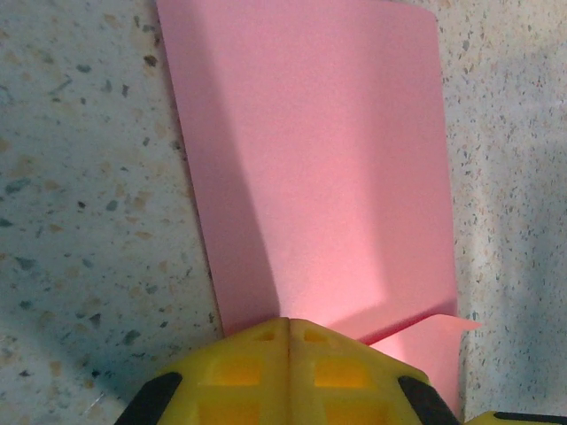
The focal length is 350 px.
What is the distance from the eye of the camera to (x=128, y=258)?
7.1 cm

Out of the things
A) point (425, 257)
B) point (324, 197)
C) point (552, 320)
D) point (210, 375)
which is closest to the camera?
point (210, 375)

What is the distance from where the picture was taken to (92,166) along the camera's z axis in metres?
0.066

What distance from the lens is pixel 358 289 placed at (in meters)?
0.108

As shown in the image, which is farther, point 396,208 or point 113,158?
point 396,208

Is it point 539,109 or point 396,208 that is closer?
point 396,208

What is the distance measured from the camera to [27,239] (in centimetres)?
6.1

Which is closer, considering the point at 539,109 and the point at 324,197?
the point at 324,197

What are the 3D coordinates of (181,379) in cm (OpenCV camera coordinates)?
(-1.9, 3.1, 6.2)

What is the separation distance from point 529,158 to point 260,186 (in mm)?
168

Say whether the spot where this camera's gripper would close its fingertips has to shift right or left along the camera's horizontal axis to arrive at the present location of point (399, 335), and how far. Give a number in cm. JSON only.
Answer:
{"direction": "right", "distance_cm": 4.0}

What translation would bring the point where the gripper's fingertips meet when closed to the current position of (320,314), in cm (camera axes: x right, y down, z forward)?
(0.9, -0.4, 0.7)

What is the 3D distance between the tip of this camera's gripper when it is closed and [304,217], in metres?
0.033

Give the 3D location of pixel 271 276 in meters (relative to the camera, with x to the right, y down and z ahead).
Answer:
(-0.003, 0.017, 0.090)

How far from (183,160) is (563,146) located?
23.8 cm

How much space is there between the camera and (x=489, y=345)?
17.1 cm

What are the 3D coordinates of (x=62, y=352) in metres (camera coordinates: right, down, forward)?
(-0.042, 0.027, 0.065)

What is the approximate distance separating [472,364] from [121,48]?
186mm

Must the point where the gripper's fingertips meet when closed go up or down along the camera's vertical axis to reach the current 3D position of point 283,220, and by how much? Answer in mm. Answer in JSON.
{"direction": "up", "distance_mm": 32}

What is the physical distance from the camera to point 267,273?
8.9cm

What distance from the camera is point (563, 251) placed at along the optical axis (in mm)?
225

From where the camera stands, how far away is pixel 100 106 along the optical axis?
0.066 m

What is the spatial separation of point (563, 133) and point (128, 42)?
244 mm

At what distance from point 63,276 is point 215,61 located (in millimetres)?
54

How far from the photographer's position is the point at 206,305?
0.081 m

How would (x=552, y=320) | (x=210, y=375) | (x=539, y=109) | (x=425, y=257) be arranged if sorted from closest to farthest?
1. (x=210, y=375)
2. (x=425, y=257)
3. (x=539, y=109)
4. (x=552, y=320)
